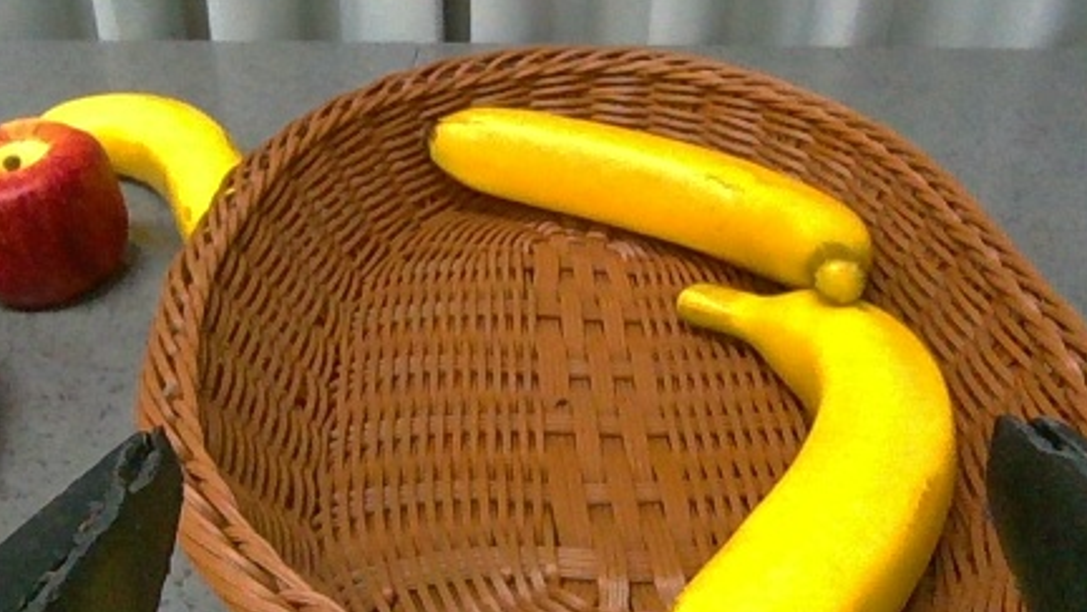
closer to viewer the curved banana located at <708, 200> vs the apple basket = The apple basket.
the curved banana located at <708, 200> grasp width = 1.5 inches.
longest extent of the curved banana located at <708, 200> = 6.9 inches.
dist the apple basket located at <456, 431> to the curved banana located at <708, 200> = 5.2 inches.
